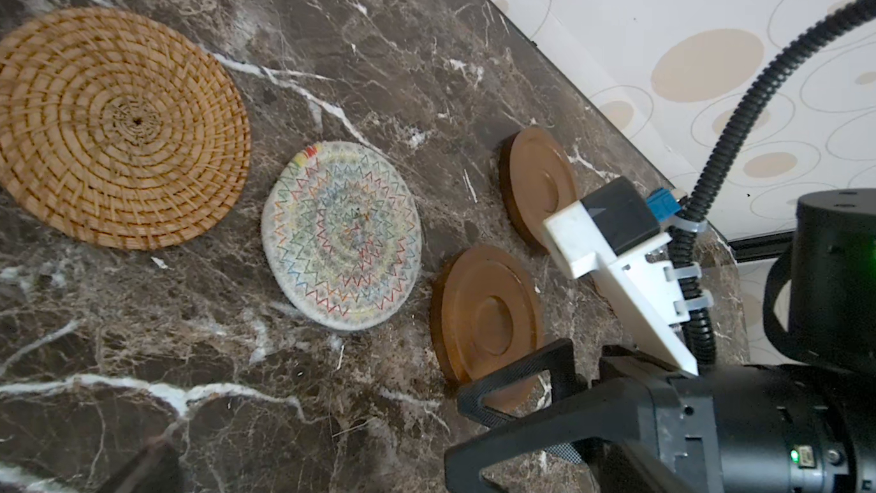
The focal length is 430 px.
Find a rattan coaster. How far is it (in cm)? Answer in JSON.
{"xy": [111, 119], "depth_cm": 19.1}
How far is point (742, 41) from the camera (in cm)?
45.6
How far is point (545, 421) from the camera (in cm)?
16.3
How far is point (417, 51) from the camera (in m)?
0.335
